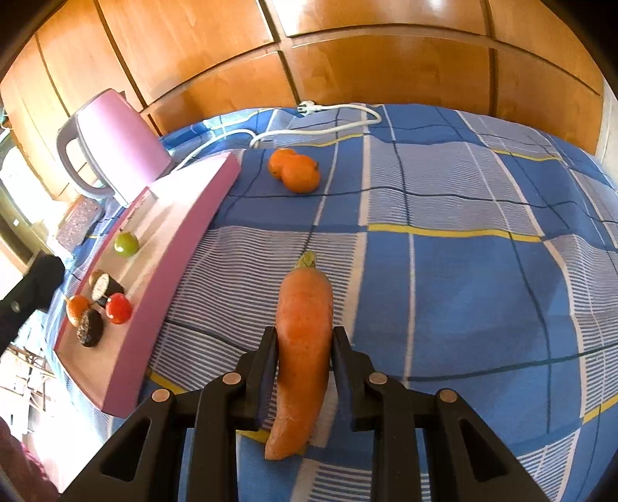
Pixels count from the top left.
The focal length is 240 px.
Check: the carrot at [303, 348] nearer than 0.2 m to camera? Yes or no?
Yes
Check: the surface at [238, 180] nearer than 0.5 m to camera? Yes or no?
Yes
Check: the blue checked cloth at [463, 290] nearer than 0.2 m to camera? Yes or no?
Yes
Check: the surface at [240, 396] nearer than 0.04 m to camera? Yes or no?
No
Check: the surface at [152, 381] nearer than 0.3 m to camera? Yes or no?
Yes
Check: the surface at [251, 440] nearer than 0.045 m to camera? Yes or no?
No
